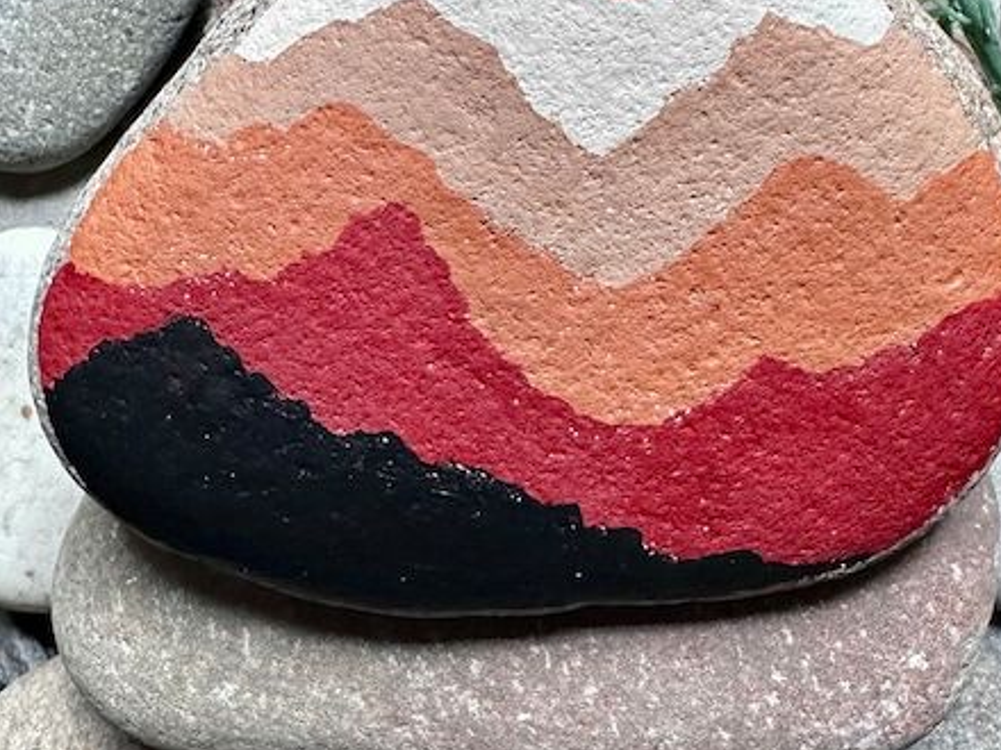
Work out how far the large oval stone at (551, 239) is from the camera's viewpoint. (Unit: millimeters) A rough figure will do. Spell it out.

two hundred fifty millimetres

Tell me the distance from the camera to the mottled gray stone at (526, 667). (Unit: millimeters) A rough figure will do. Spell it out.

two hundred seventy-one millimetres

How far off is the spot at (556, 348) from whoever took this picture? (Unit: millimeters) A rough figure will do. Spell it out.

two hundred fifty-two millimetres

In the actual world, the large oval stone at (551, 239) is how far from the spot at (556, 348)? (Unit: millimeters) A rough figure will do. Spell it out.

eleven millimetres

How far is the spot at (246, 517) to the mottled gray stone at (526, 667)? (Unit: millimeters) A rough figure will do. Spell it out.

thirty-seven millimetres

how far away is the spot at (326, 544) from the spot at (833, 410)
(Unit: millimeters) A rough figure will do. Spell it out.

fifty-five millimetres

i need the depth for the spot at (833, 410)
(Unit: millimeters) A rough figure will do. Spell it out.

two hundred fifty-four millimetres

Camera distance of the spot at (246, 517)? (Unit: millimeters) A rough figure will do. Spell it out.

two hundred fifty-six millimetres

